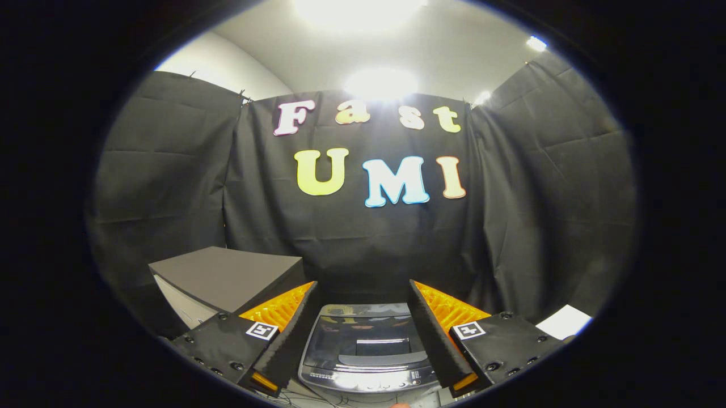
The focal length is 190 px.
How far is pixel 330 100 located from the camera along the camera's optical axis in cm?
106.9

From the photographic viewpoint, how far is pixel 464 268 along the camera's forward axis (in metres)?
1.031

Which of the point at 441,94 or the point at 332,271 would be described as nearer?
the point at 332,271

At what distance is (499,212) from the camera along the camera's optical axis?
83.2 centimetres

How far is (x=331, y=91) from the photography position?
1079mm

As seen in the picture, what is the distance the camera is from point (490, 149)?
0.928 metres

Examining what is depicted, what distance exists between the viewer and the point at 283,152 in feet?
3.267

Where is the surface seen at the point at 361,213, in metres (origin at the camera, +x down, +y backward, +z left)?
(0.009, -0.995, 0.034)

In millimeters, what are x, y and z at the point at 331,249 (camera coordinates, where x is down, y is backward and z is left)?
(231, -979, 194)

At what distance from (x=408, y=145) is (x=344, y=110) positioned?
20.23 inches

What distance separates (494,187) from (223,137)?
168.2cm

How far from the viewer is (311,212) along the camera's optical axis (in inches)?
39.13

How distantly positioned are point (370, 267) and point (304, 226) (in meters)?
0.439

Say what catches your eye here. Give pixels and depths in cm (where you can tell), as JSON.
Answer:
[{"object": "small grey top-loading washing machine", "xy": [367, 352]}, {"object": "grey box-like cabinet", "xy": [227, 277], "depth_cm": 27.7}, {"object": "white sheet", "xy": [564, 321]}]

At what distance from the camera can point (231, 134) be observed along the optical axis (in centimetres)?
86.7

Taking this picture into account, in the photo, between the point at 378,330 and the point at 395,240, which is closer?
the point at 378,330

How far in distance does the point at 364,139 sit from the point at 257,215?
815 millimetres

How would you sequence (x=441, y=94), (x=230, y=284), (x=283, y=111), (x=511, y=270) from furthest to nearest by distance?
(x=441, y=94)
(x=283, y=111)
(x=511, y=270)
(x=230, y=284)
